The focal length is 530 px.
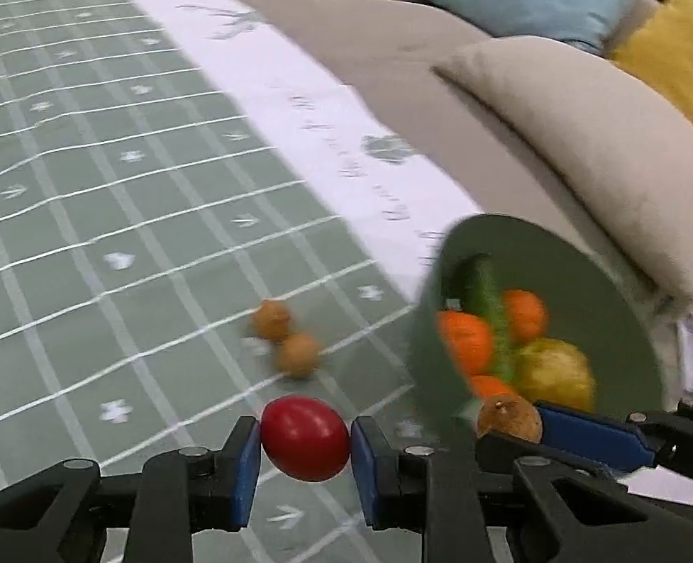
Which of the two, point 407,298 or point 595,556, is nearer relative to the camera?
point 595,556

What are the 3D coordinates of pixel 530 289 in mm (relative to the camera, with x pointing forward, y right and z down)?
(394, 143, 5)

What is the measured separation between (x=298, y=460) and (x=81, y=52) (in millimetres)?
496

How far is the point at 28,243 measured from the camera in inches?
11.77

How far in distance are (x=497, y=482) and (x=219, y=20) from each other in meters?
0.642

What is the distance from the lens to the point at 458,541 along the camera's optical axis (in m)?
0.070

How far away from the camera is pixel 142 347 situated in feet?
0.940

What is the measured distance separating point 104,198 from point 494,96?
490 millimetres

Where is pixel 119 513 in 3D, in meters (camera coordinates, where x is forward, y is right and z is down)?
(0.087, -0.043, 0.044)

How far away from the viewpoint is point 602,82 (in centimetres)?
65.8

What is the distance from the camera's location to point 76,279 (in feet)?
0.975

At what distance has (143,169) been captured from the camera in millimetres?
378

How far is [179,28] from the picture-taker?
0.548 meters

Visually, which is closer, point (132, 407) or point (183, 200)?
point (132, 407)

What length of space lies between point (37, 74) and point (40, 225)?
0.207m

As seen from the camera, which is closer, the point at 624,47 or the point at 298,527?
the point at 298,527

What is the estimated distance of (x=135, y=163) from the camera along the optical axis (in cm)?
37.9

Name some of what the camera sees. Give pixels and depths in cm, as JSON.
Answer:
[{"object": "red fruit", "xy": [305, 448], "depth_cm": 13.5}, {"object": "green checked cloth", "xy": [25, 228], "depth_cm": 30.4}]
